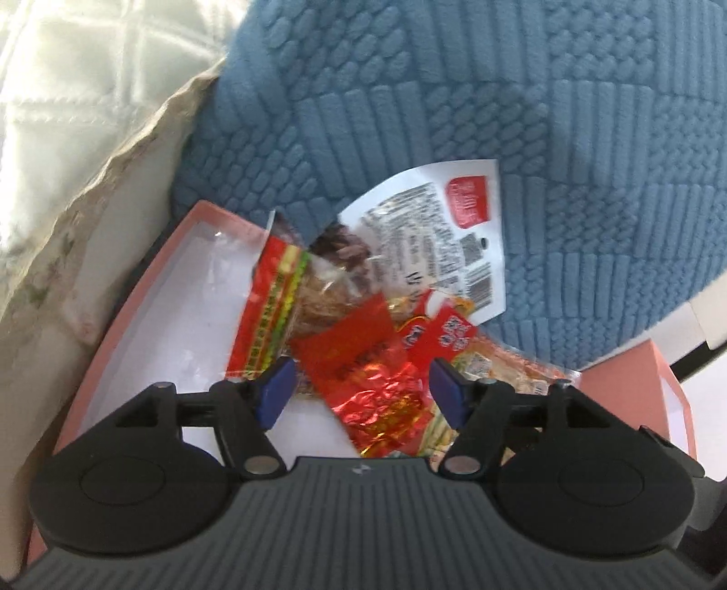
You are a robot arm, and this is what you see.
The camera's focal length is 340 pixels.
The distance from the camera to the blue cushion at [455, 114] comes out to 5 in.
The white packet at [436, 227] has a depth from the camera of 7 in.
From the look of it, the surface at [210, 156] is 6 in from the camera.
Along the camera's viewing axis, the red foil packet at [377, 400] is 7 in out.
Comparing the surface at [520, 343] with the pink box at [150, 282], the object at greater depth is the surface at [520, 343].
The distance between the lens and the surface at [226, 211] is 7 in.
